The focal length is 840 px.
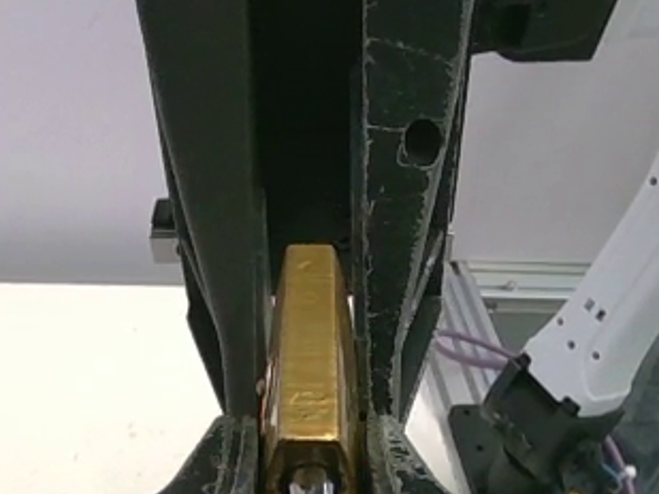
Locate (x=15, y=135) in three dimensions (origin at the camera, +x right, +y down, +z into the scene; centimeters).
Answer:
(-27.4, -9.7, 73.6)

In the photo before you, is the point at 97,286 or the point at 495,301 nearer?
the point at 97,286

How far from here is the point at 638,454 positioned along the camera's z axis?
28.97 inches

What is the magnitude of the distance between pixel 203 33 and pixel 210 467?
0.083 metres

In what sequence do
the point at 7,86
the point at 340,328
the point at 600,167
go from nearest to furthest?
the point at 340,328
the point at 7,86
the point at 600,167

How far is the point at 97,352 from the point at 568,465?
1.324 feet

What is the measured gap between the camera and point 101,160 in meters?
0.764

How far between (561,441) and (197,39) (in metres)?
0.465

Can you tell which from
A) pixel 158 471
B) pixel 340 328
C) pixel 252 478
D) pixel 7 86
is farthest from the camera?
pixel 7 86

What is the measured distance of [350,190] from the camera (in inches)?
6.71

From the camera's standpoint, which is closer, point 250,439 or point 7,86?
point 250,439

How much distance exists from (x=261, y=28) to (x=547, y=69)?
2.201ft

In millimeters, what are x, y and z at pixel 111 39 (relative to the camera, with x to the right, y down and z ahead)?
(-178, -168, 698)

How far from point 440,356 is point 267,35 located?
2.134 ft

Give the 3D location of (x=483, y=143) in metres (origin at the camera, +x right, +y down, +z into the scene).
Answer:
(0.149, -0.099, 0.828)

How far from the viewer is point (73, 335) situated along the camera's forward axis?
0.735 metres

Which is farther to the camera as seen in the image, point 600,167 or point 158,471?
point 600,167

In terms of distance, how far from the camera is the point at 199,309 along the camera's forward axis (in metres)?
0.174

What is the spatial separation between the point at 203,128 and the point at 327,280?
40 mm

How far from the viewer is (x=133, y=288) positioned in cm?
79.6

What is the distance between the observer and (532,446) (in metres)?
0.567

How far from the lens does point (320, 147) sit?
0.552 feet

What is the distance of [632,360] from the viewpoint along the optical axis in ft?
1.742
